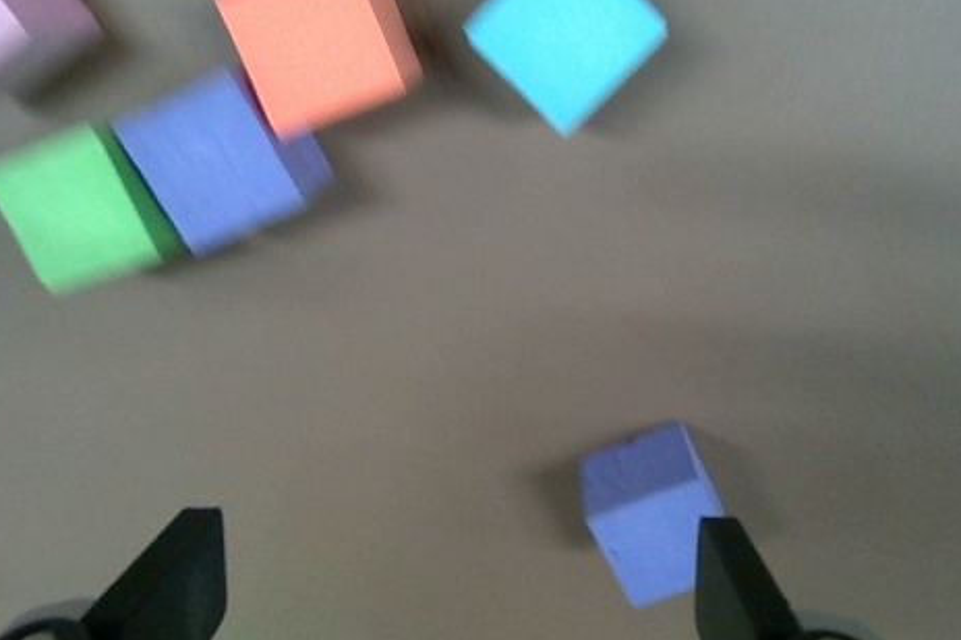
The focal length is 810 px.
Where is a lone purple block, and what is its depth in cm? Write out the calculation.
Position in the image: (655, 512)
Opposite edges: (597, 542), (715, 487)
Apparent size = √((715 − 597)² + (542 − 487)²) = 130 px
Real size ≈ 6.4 cm
Depth = focal length × real size / apparent size = 810 × 6.4 / 130 = 39.9 cm
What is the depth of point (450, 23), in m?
0.385
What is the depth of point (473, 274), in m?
0.421
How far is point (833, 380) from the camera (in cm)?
43.3
